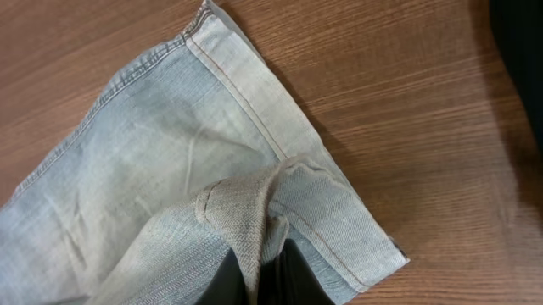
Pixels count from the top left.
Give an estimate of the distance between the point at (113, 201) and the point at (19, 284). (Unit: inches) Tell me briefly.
Between the point at (113, 201) and the point at (19, 284), the distance is 7.0 in.

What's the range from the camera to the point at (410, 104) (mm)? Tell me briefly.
The estimated depth of the point at (410, 104) from the camera is 175 mm.

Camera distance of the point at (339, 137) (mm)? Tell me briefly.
The range from the camera to the point at (339, 137) is 190 mm.

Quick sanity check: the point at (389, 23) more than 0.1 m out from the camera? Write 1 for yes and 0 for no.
1

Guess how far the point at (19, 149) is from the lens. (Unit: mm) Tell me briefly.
The range from the camera to the point at (19, 149) is 300 mm.

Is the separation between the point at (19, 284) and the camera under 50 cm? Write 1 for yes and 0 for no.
1

